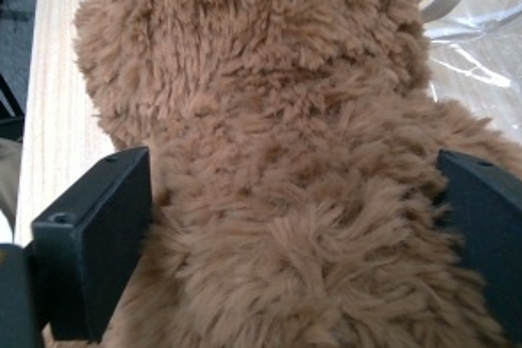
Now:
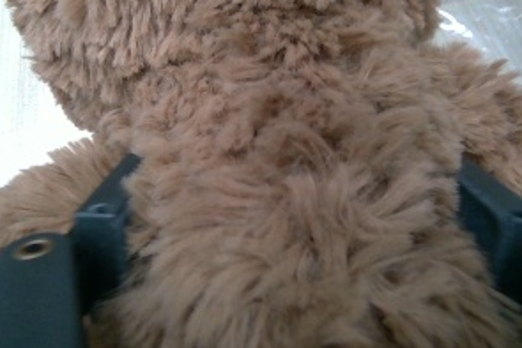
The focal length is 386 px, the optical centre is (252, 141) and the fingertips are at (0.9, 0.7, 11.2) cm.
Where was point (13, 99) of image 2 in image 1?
[81, 148]
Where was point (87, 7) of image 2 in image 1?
[140, 77]
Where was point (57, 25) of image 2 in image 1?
[119, 91]
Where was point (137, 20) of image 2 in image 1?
[175, 85]
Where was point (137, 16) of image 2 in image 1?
[175, 82]
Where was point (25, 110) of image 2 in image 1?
[91, 157]
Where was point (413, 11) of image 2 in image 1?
[398, 67]
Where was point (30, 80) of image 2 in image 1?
[96, 132]
